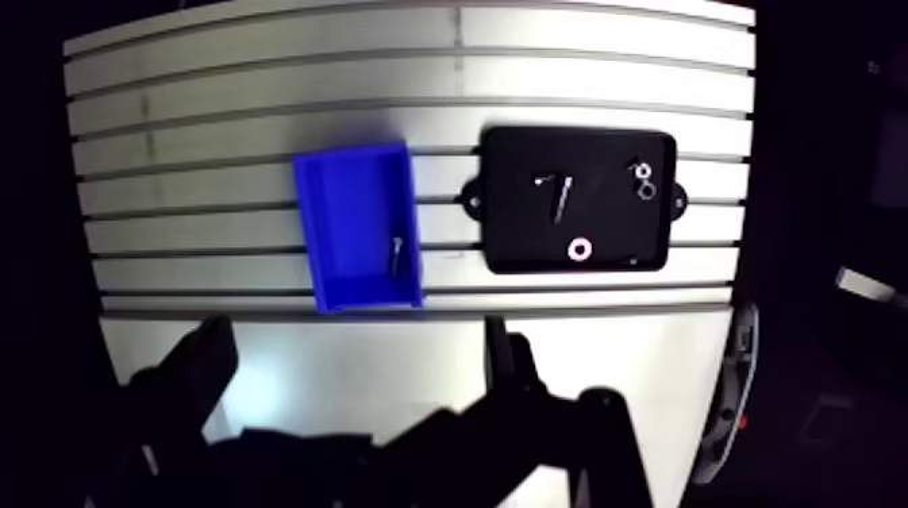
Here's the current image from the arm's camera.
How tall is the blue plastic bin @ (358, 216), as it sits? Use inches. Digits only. 2.7
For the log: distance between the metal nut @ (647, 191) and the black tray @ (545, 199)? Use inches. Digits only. 4.4
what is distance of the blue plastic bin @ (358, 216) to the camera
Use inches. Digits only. 20.8
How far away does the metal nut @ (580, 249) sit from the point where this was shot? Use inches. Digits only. 21.2
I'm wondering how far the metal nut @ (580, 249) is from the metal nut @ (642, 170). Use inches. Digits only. 4.2
